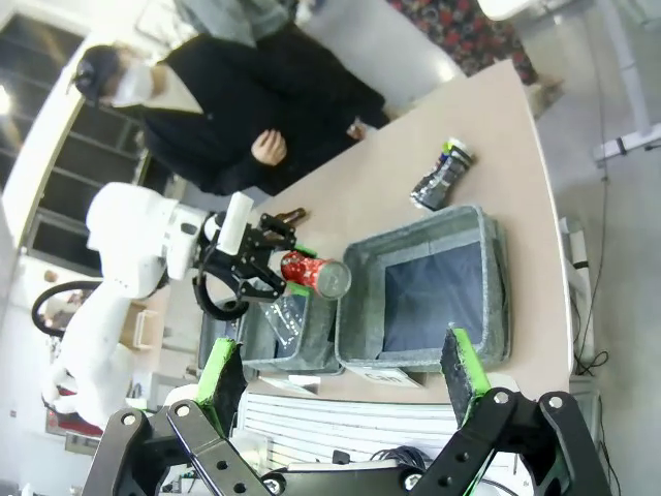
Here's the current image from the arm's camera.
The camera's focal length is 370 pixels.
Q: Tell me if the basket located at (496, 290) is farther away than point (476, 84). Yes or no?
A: no
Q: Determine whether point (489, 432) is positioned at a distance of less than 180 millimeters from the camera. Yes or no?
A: yes
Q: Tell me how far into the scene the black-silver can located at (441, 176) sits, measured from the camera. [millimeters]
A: It's 608 millimeters away.
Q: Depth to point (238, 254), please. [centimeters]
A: About 48.8 centimeters from the camera.
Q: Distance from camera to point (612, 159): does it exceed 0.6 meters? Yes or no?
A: yes
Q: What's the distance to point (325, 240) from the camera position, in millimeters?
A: About 893 millimeters from the camera.
